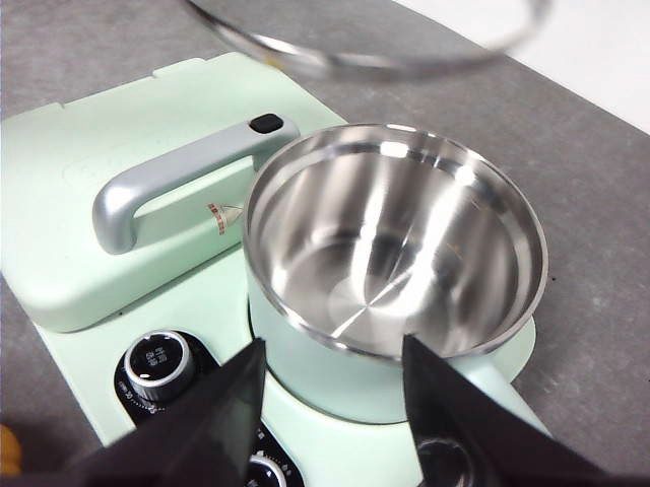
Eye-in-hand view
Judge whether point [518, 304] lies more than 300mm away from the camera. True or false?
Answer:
False
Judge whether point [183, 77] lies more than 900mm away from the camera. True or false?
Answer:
False
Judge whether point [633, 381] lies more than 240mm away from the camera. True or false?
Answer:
True
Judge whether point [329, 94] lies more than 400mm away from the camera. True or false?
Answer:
True
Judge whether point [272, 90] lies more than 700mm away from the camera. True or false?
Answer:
False
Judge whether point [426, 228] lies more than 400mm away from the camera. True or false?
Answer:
False
